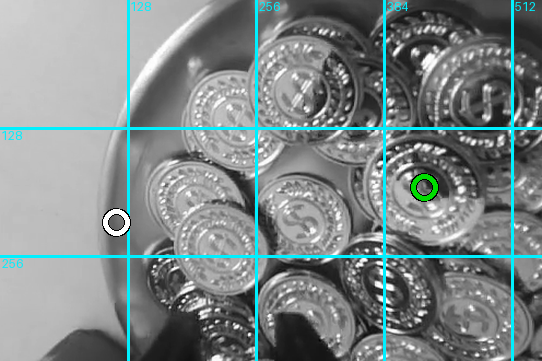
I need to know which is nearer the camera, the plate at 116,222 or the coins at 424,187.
the coins

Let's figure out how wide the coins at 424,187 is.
3.0cm

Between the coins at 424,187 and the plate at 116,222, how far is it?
10.7cm

